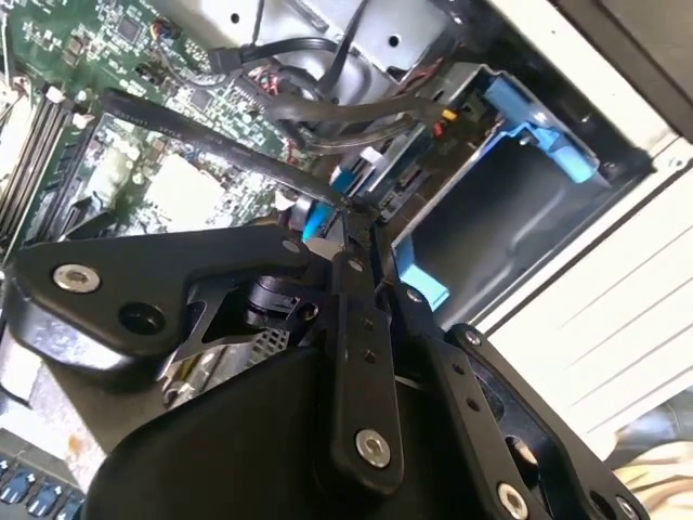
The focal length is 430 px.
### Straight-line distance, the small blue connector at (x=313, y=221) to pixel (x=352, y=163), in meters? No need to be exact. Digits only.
0.04

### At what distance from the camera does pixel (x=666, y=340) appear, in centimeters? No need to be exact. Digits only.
36

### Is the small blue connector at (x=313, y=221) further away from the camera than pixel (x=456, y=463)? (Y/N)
Y.

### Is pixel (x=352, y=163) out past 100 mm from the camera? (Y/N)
Y.

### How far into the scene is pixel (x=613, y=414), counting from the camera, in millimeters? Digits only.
406

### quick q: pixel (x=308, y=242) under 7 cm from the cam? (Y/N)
N.

